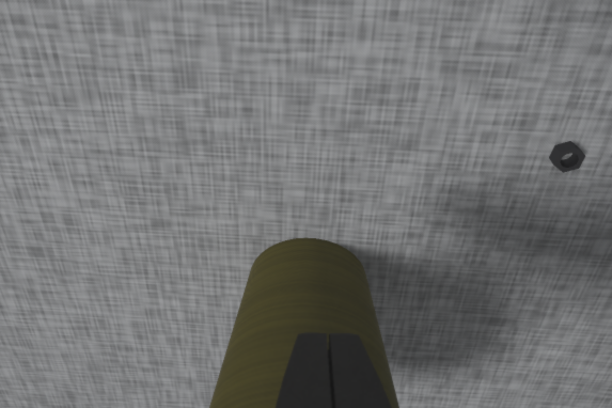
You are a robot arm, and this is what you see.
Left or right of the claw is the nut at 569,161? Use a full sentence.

Horizontally, the nut at 569,161 is offset from the gripper to the right.

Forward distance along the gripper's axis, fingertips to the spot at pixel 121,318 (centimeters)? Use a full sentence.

Moving straight along its axis, the tool tip reaches the level of the spot at pixel 121,318 after 9.4 cm.

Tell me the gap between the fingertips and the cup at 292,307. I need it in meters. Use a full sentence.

From the fingertips, the distance to the cup at 292,307 comes to 0.063 m.

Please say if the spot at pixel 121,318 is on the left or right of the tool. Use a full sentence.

In the photo, the spot at pixel 121,318 is found to the left of the gripper.

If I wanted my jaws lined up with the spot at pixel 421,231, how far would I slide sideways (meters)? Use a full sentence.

The lateral shift required before the jaws line up with the spot at pixel 421,231 is 0.046 m right.

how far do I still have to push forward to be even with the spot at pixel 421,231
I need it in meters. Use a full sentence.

Along the tool axis, the spot at pixel 421,231 sits beyond the tool tip by 0.086 m.

